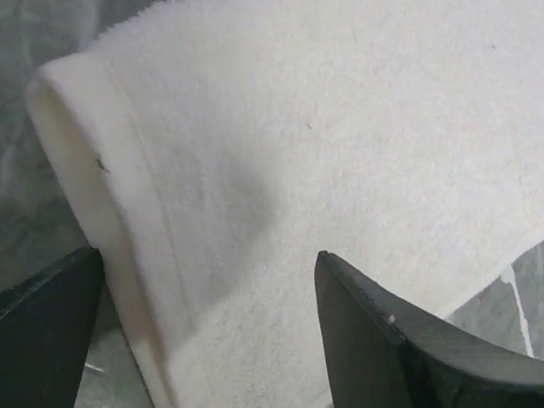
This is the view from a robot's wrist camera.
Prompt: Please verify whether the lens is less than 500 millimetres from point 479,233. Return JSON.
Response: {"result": true}

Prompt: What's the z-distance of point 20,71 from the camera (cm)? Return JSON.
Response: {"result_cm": 13.6}

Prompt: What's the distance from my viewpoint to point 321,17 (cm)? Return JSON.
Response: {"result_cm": 17.9}

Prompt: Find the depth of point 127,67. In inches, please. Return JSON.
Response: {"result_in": 5.4}

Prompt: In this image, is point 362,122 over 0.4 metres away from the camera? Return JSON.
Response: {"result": false}

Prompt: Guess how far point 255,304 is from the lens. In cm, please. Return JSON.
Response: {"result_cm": 17.4}

